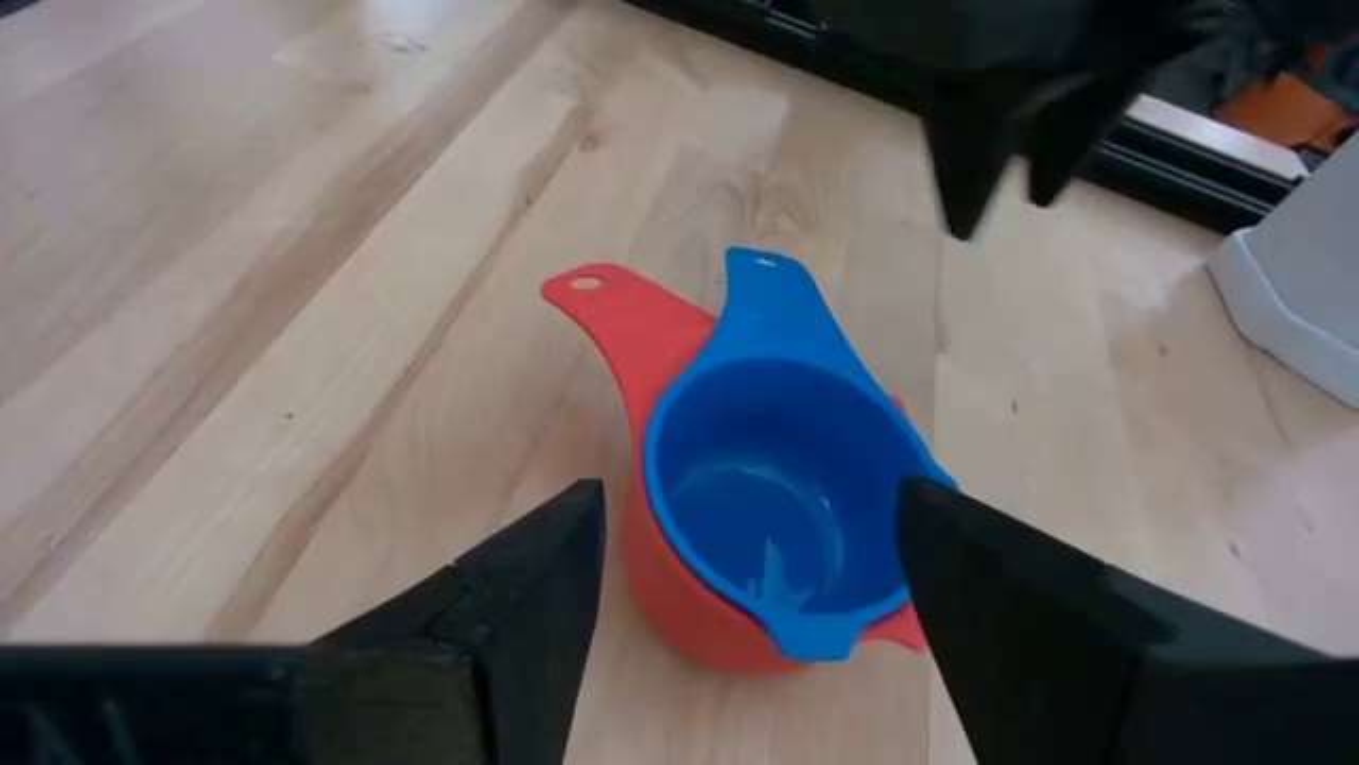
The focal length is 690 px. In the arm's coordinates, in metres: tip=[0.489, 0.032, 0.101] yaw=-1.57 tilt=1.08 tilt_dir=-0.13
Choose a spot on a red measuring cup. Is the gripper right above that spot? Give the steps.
Red measuring cup: at (684, 613)
Going straight down, the gripper lands at: (629, 699)
Error right in the image ~ 0.009 m
Error up in the image ~ 0.015 m
Image right, in the arm's axes = (cos(yaw), sin(yaw)) = (cos(-1.57), sin(-1.57)) = (0.001, -1.000)
Image up, in the arm's axes = (-sin(yaw), cos(yaw)) = (1.000, 0.001)
Move = error right * image right + error up * image up = 0.009 * (0.001, -1.000) + 0.015 * (1.000, 0.001) = (0.015, -0.009) m
New position = tip + move = (0.489, 0.032) + (0.015, -0.009) = (0.504, 0.023) m
Distance to move = sqrt(0.015**2 + (-0.009)**2) = 0.017 m
Lined up (within 0.02 m)? 0.017 < 0.02, so yes
